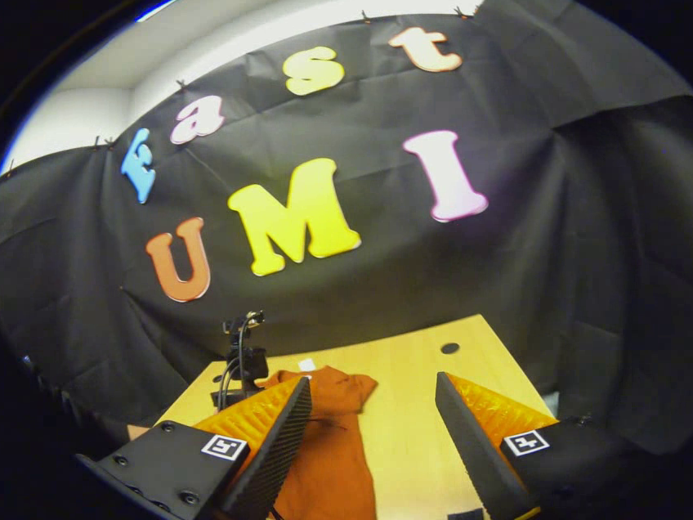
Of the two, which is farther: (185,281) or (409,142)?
(185,281)

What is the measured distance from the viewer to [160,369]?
0.893m

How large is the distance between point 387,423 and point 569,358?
0.851 metres

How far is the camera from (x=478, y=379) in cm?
50.0

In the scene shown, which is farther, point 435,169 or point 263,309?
point 263,309

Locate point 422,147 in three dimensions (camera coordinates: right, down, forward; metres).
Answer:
(0.221, -0.392, 0.709)

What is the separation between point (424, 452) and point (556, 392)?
98.0 cm

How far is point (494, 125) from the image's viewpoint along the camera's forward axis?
65.0cm

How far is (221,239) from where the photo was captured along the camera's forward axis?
0.830 metres

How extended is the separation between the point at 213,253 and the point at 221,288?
5.60 inches

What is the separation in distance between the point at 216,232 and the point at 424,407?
2.806 ft

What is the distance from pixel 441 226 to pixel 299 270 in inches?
18.19

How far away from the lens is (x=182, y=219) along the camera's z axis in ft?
2.680

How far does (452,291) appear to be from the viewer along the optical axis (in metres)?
0.783

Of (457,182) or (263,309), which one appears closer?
(457,182)

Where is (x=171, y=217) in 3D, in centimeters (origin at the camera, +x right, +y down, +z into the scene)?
(-66.0, -18.4, 81.3)

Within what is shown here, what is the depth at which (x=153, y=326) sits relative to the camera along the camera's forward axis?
91.9 cm

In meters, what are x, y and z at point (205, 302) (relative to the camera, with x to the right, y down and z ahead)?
(-0.528, 0.169, 0.866)

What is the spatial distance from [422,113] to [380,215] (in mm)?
411

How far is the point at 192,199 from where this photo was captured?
2.648 feet

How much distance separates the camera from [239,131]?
2.491ft
